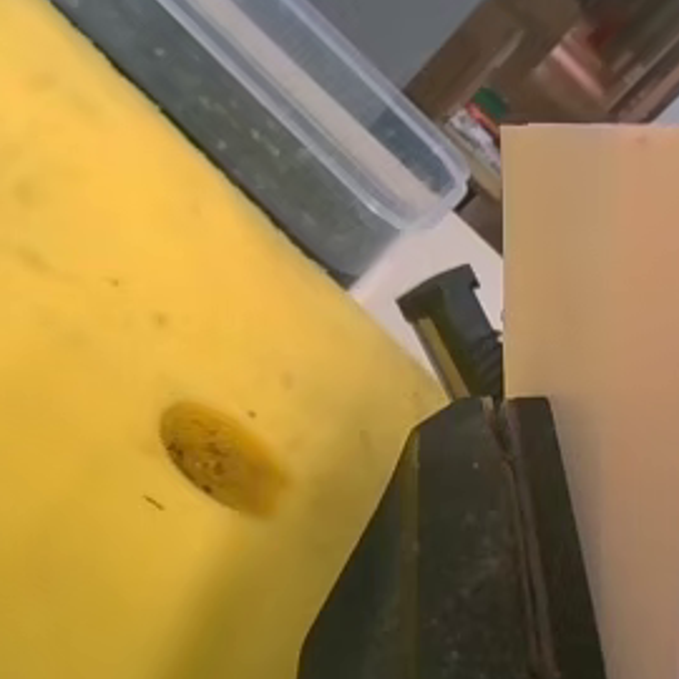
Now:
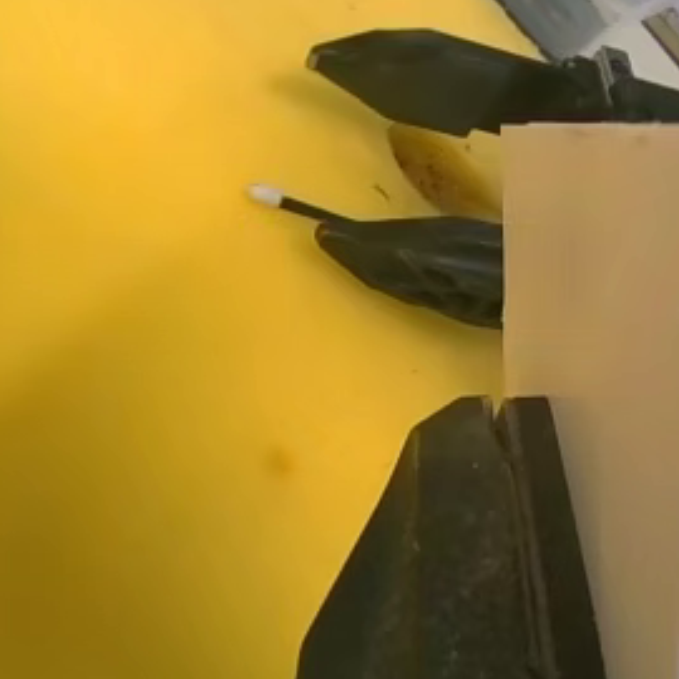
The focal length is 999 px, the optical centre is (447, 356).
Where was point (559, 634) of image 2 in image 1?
on the gripper
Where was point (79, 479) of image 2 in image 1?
out of view
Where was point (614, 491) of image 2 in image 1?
on the gripper
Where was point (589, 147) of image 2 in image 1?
on the gripper
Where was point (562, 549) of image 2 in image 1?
on the gripper
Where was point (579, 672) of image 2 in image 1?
on the gripper
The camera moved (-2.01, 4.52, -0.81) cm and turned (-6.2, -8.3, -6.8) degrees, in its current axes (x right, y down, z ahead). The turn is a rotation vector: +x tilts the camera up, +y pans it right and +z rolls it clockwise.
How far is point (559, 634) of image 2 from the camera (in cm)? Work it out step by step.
In image 1: it moves with the camera, so can't triangulate
Estimated depth: about 6.3 cm
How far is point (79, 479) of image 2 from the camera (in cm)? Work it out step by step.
In image 1: out of view, so can't triangulate
Estimated depth: about 15.2 cm
